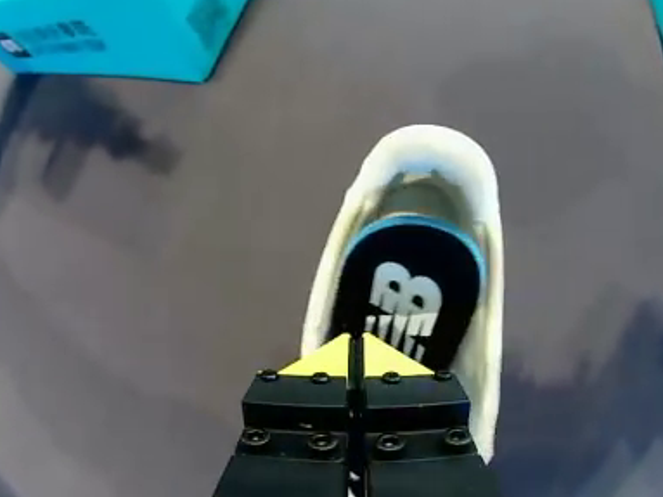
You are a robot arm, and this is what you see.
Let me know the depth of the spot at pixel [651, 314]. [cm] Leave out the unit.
19.1
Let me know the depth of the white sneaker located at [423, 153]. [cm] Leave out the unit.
11.0
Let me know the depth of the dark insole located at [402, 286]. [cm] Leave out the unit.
13.5
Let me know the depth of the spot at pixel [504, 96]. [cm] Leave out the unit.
22.4
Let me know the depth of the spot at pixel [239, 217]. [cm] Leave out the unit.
24.1
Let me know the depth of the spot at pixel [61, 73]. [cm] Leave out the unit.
29.4
